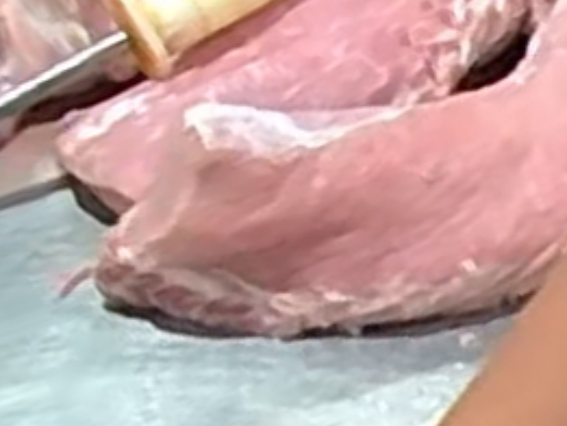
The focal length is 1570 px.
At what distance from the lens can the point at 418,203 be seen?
26.69 inches

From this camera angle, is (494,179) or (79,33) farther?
(79,33)

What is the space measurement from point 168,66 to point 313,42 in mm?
73

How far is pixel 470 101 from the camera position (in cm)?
72.1

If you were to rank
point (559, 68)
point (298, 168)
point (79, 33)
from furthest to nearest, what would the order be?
point (79, 33)
point (559, 68)
point (298, 168)

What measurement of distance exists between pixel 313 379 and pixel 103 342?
0.317 ft

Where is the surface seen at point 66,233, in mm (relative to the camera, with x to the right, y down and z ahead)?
(-105, 10, 764)

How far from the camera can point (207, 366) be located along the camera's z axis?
2.231 ft

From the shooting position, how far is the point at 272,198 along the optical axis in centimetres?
66.7

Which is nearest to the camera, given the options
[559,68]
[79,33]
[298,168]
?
[298,168]

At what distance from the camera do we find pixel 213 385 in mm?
671

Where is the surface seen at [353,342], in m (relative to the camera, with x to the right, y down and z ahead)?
(0.030, 0.056, 0.685)

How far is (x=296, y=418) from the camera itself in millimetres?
649

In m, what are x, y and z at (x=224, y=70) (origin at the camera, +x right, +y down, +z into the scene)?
(-0.029, -0.069, 0.765)

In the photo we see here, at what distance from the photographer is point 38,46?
83.4 centimetres

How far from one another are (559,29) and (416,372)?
21.1 centimetres

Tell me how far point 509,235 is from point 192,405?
155 mm

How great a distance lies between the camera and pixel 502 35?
81.4 cm

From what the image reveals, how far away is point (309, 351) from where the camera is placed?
68.3 centimetres

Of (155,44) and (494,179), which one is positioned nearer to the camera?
(494,179)

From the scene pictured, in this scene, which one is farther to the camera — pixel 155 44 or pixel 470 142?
pixel 155 44

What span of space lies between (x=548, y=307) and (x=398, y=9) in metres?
0.469

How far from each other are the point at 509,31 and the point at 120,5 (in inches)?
7.97
